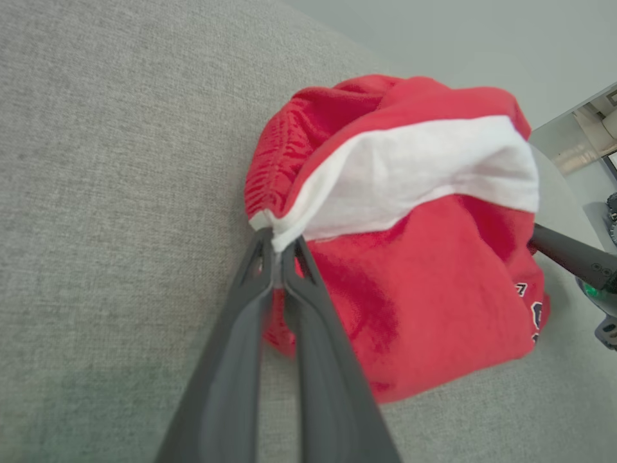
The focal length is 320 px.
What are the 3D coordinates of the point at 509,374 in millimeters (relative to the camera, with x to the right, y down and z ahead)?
(123, 88, 209)

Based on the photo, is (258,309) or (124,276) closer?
(258,309)

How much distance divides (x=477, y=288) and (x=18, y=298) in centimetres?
15.4

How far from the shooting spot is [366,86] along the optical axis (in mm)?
133

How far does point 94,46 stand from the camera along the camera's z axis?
127 millimetres

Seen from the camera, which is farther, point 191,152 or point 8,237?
point 191,152

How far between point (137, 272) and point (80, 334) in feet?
0.083

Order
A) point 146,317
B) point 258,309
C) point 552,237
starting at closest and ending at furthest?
point 258,309 < point 146,317 < point 552,237

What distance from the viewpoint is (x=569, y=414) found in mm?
238

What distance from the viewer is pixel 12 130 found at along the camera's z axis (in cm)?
9.5

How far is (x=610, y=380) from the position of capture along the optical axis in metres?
0.308

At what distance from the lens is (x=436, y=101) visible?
11.6 centimetres

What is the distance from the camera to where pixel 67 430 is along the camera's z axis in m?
0.079

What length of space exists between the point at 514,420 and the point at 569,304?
6.61 inches

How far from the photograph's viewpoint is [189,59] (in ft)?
0.515

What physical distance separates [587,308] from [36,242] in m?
0.438

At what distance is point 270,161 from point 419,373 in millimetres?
89

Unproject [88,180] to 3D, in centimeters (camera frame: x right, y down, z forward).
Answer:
(-8.0, -1.9, 10.4)

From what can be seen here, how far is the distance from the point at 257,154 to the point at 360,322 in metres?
0.073

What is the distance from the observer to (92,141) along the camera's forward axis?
110 millimetres

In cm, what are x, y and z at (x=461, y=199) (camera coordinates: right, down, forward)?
(6.0, -1.3, 13.2)

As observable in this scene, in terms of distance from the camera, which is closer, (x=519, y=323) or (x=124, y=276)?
(x=124, y=276)

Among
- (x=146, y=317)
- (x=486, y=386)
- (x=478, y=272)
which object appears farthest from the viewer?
(x=486, y=386)
